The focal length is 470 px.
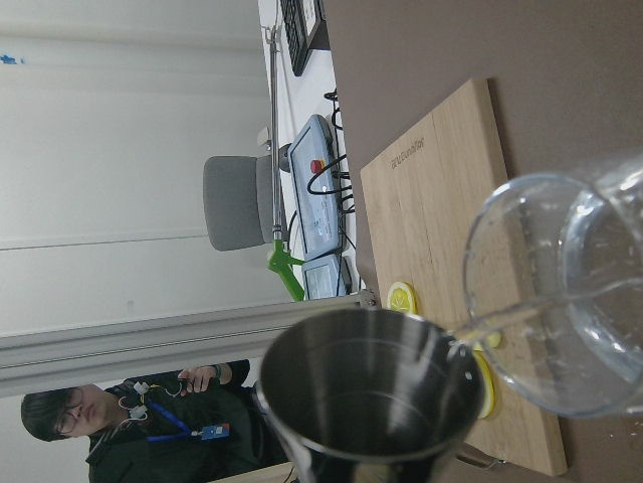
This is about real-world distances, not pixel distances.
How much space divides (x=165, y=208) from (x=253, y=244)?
2.073 ft

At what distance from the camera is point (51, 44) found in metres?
2.222

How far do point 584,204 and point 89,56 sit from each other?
2.662 metres

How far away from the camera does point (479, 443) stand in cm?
42.9

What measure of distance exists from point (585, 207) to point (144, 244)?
249.3 centimetres

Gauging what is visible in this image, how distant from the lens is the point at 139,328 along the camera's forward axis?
52.9cm

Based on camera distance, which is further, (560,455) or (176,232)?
(176,232)

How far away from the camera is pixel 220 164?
2.135 metres

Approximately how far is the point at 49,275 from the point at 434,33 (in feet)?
7.650

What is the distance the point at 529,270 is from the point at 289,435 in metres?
0.108

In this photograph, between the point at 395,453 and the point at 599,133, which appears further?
the point at 599,133

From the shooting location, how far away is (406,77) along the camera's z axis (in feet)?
1.727

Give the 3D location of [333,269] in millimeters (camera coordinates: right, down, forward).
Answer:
(23, 52, 979)

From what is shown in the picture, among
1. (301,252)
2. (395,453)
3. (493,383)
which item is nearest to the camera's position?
(395,453)

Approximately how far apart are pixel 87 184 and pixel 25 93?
0.549 m

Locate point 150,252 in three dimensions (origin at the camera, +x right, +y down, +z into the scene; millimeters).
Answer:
(-894, 41, 2432)

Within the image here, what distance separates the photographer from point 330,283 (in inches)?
39.53

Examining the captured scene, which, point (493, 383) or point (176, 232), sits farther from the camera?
point (176, 232)

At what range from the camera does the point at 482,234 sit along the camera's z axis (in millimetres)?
156

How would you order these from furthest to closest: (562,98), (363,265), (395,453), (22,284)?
(22,284) → (363,265) → (562,98) → (395,453)

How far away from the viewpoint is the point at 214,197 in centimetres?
212.5

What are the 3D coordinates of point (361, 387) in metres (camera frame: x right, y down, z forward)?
(0.020, 0.074, 0.241)

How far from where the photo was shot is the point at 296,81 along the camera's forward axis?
1.181 m
